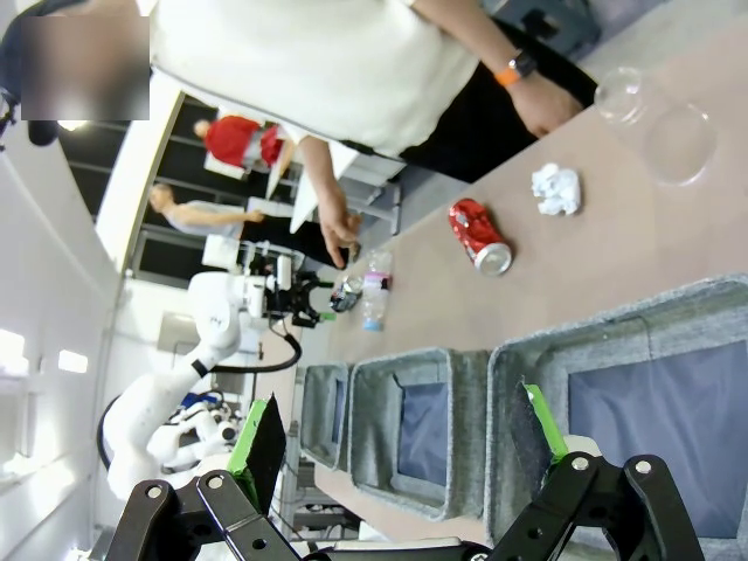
Width of the red can near [489, 251] please. In mm, please. Roughly is fine.
Answer: 50
